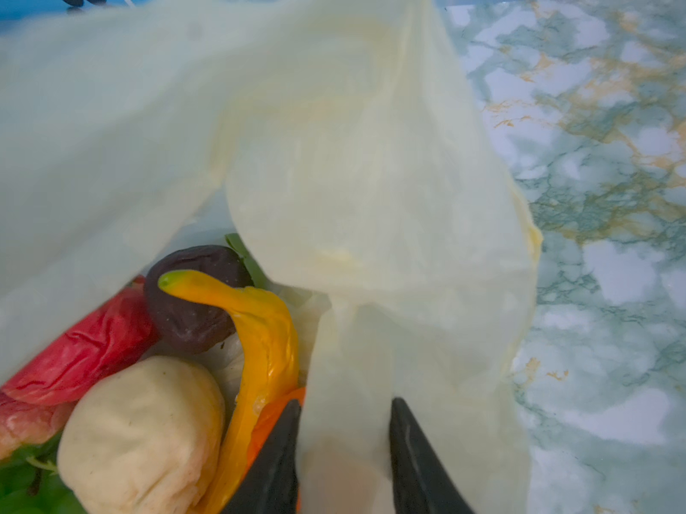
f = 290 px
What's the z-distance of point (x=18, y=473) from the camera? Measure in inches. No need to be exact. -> Seen from the camera, point (x=18, y=473) lies at a depth of 6 inches.
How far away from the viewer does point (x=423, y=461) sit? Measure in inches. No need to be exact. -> As far as I can tell, point (x=423, y=461) is 3 inches from the camera.
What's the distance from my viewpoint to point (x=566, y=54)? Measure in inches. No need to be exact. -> Point (x=566, y=54) sits 10 inches from the camera.
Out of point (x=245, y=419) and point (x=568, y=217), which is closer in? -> Between point (x=245, y=419) and point (x=568, y=217), the one closer to the camera is point (x=245, y=419).
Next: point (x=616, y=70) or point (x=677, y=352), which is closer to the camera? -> Between point (x=616, y=70) and point (x=677, y=352), the one closer to the camera is point (x=677, y=352).
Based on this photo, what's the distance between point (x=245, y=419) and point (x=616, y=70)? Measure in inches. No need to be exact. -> Between point (x=245, y=419) and point (x=616, y=70), the distance is 15 inches.
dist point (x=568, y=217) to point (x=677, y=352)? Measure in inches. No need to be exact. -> Point (x=568, y=217) and point (x=677, y=352) are 4 inches apart.
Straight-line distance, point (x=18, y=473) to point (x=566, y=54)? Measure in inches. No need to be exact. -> Measured point to point, point (x=18, y=473) and point (x=566, y=54) are 18 inches apart.
